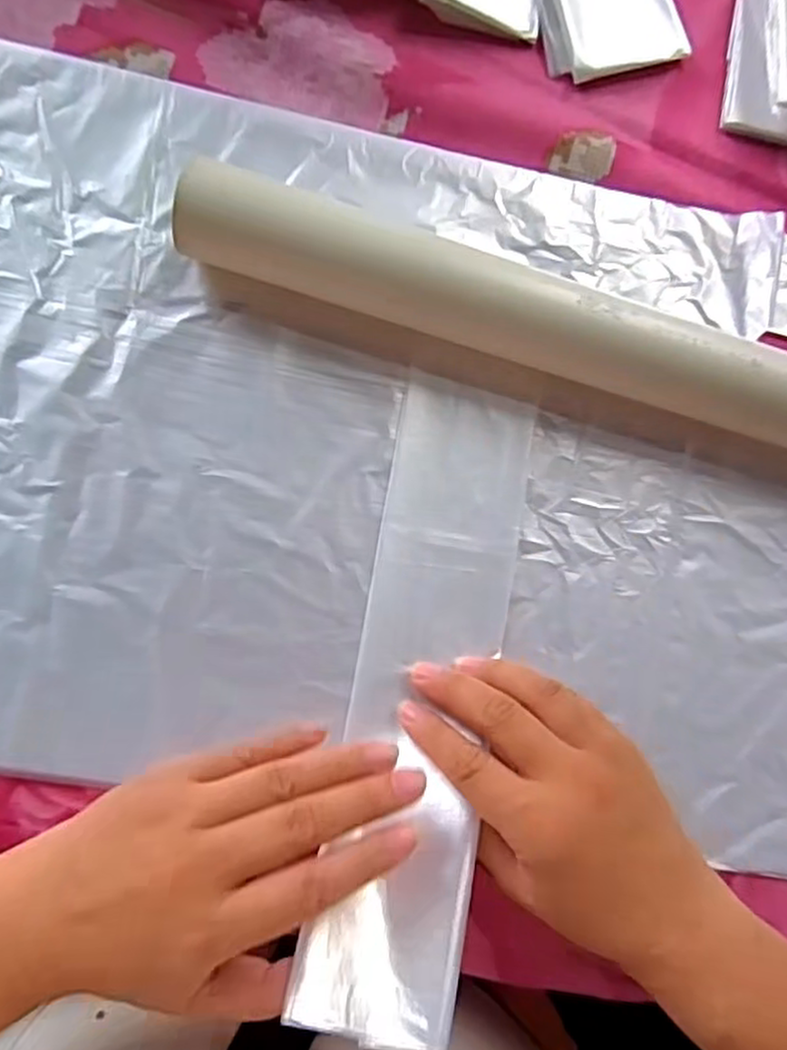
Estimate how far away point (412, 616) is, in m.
0.276
